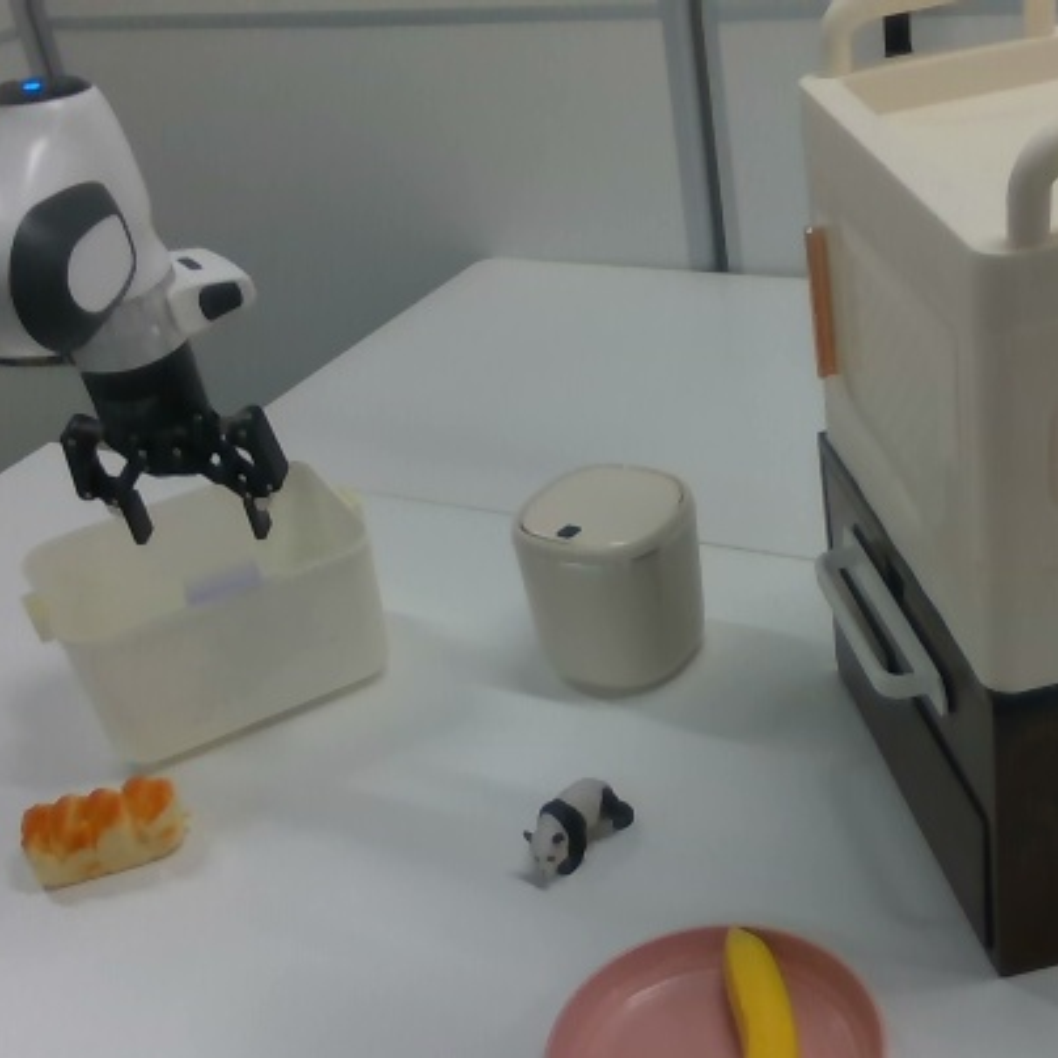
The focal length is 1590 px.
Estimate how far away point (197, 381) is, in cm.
110.5
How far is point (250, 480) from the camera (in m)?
1.154
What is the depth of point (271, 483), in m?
1.146
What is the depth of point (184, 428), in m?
1.119
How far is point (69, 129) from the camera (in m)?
0.950
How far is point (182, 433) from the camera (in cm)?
112.2
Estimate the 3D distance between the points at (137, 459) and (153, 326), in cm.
12.2
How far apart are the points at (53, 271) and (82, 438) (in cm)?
23.7
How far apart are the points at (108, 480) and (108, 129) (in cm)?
28.5
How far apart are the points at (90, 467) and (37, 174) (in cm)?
26.7
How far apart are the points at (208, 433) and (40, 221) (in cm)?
23.0
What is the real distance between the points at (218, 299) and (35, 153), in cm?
16.9
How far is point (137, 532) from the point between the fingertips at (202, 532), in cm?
4.7
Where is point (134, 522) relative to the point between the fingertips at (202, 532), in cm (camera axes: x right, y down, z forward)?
-4.6, -0.7, -1.6
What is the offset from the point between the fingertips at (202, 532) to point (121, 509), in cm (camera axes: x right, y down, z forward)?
-5.4, -1.6, -2.0
